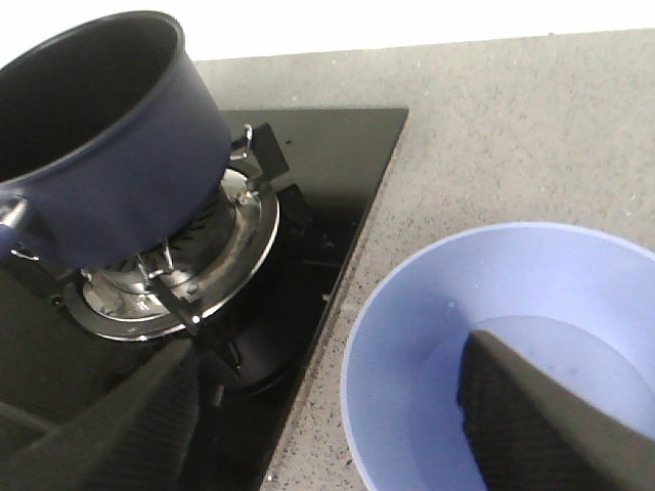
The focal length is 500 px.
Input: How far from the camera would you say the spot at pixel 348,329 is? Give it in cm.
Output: About 31.3 cm
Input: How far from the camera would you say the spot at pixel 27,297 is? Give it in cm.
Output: About 41.2 cm
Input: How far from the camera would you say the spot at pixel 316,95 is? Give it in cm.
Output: About 49.7 cm
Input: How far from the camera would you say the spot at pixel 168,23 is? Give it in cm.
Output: About 31.9 cm
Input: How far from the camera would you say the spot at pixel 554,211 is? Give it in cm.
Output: About 32.7 cm
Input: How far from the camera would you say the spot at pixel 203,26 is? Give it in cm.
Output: About 57.9 cm
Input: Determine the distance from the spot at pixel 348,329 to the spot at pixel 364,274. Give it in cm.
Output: About 4.2 cm
